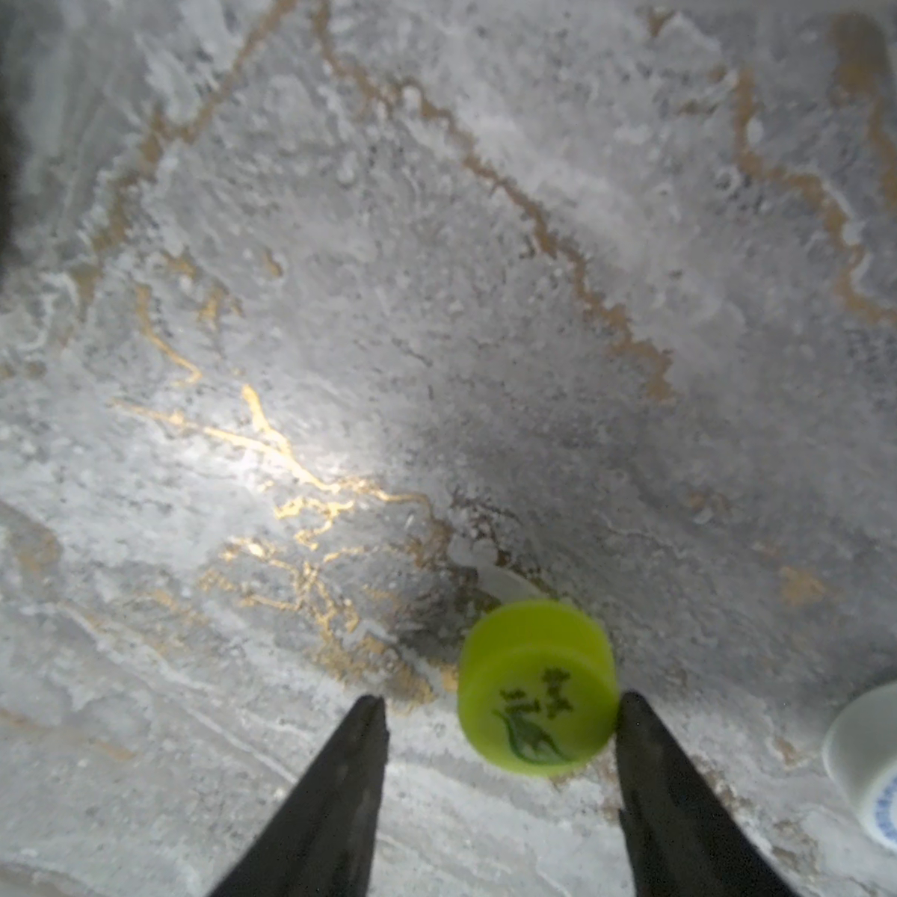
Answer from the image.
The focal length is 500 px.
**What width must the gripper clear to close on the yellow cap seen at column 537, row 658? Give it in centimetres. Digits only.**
2.8

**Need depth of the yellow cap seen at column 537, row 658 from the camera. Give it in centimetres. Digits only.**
8.5

